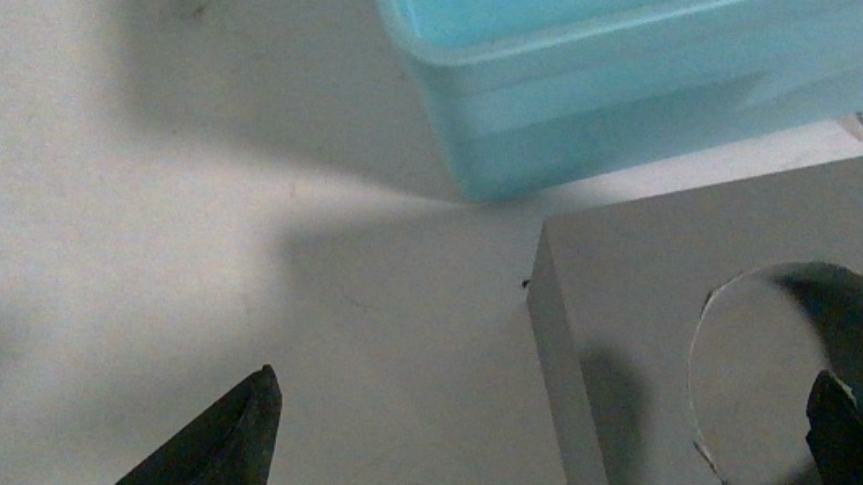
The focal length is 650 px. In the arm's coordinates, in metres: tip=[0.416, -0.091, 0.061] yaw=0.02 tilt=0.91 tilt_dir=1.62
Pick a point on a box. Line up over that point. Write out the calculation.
Box: at (690, 311)
Spot straight below the gripper: (504, 440)
Error right in the image ≈ 0.033 m
Error up in the image ≈ 0.017 m
Image right, in the arm's axes = (cos(yaw), sin(yaw)) = (cos(0.02), sin(0.02)) = (1.000, 0.020)
Image up, in the arm's axes = (-sin(yaw), cos(yaw)) = (-0.020, 1.000)
Move = error right × image right + error up × image up = 0.033 × (1.000, 0.020) + 0.017 × (-0.020, 1.000) = (0.033, 0.018) m
New position = tip + move = (0.416, -0.091) + (0.033, 0.018) = (0.449, -0.073) m
Distance to move = √(0.033² + 0.018²) = 0.038 m
Lined up to begin with (within 0.02 m)? 0.038 ≥ 0.02, so no
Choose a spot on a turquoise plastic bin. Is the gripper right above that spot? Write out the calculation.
Turquoise plastic bin: at (690, 22)
Spot straight below the gripper: (504, 440)
Error right in the image ≈ 0.032 m
Error up in the image ≈ 0.068 m
Image right, in the arm's axes = (cos(yaw), sin(yaw)) = (cos(0.02), sin(0.02)) = (1.000, 0.020)
Image up, in the arm's axes = (-sin(yaw), cos(yaw)) = (-0.020, 1.000)
Move = error right × image right + error up × image up = 0.032 × (1.000, 0.020) + 0.068 × (-0.020, 1.000) = (0.031, 0.069) m
New position = tip + move = (0.416, -0.091) + (0.031, 0.069) = (0.447, -0.022) m
Distance to move = √(0.031² + 0.069²) = 0.076 m
Lined up (within 0.02 m)? 0.076 ≥ 0.02, so no
